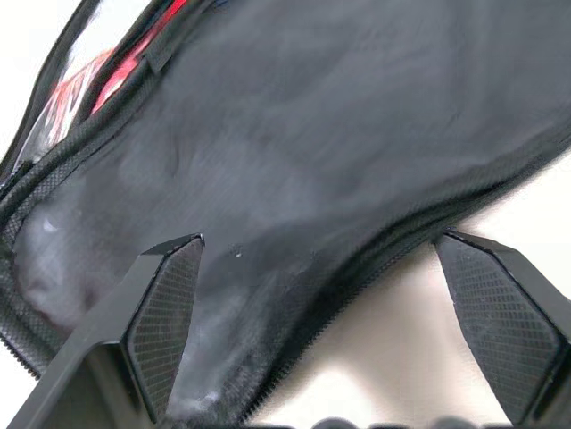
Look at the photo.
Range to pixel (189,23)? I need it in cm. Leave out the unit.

17.6

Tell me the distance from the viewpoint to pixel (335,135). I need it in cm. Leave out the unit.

14.0

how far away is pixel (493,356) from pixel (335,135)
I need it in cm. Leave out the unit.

9.2

